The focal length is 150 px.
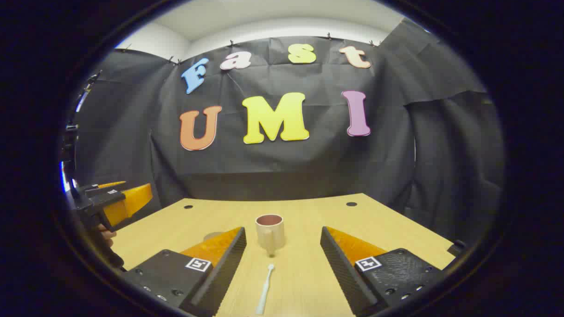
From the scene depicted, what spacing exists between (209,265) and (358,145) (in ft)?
2.65

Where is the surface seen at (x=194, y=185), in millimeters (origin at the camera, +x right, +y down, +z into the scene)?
(-530, 175, 769)

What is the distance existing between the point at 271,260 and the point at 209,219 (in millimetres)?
345

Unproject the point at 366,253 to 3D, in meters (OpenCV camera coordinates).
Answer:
(0.062, 0.077, 0.072)

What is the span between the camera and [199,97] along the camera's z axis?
801 millimetres

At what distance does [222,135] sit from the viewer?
0.78 meters

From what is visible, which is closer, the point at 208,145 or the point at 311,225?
the point at 311,225

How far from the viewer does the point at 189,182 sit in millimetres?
769

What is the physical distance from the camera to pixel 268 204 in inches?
26.71

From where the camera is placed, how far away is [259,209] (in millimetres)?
618

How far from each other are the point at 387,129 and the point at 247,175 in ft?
2.75

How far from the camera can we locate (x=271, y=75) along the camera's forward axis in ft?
2.59

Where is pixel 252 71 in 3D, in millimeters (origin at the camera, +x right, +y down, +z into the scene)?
(-194, -652, 798)

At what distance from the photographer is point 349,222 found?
44.7 cm

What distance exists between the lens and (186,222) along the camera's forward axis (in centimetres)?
44.8

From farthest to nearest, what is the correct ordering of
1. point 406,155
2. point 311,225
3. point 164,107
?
point 164,107 → point 406,155 → point 311,225

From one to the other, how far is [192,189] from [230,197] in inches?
10.68

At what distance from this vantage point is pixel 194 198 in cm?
78.3

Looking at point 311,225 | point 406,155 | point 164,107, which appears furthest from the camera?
point 164,107

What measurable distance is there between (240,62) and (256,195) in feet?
3.32

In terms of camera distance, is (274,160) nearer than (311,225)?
No

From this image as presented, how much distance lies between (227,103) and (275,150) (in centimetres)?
44.3
